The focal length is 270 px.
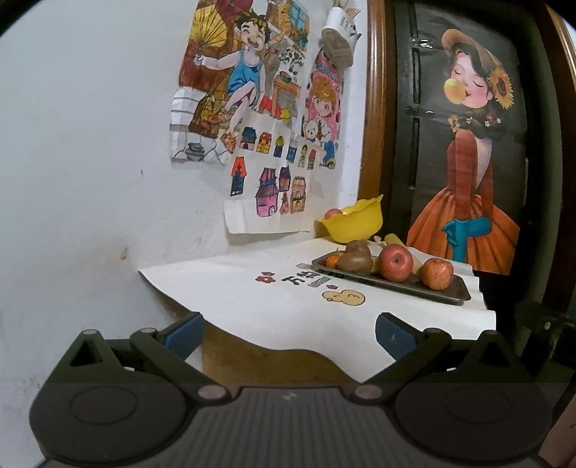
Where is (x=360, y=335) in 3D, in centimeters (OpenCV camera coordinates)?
(7.6, 9.4, 27.4)

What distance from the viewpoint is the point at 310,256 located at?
1.966 ft

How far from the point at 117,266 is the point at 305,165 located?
550 mm

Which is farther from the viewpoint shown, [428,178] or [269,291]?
[428,178]

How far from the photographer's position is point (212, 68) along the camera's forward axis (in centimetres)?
37.5

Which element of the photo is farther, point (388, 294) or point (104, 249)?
point (388, 294)

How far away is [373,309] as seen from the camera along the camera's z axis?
346mm

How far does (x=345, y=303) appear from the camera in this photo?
14.14 inches

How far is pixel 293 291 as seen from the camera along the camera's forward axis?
0.39 m

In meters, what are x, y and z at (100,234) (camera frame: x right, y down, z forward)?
(-0.260, -0.021, 0.299)

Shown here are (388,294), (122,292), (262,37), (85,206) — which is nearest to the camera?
(85,206)

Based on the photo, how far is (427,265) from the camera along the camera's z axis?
1.481 feet

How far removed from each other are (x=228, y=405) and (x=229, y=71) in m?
0.53

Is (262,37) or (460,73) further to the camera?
(460,73)

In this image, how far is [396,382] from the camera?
0.06m

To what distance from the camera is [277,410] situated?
0.05 metres

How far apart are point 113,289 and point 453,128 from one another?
1.32 meters

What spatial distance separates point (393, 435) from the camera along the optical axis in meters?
0.04

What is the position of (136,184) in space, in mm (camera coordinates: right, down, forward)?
(-223, -94, 334)

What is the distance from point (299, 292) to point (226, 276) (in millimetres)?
115

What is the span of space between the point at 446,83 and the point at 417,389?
1366mm

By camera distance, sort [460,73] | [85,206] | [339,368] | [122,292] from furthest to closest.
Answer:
[460,73]
[122,292]
[85,206]
[339,368]

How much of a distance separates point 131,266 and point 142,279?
1.17 inches
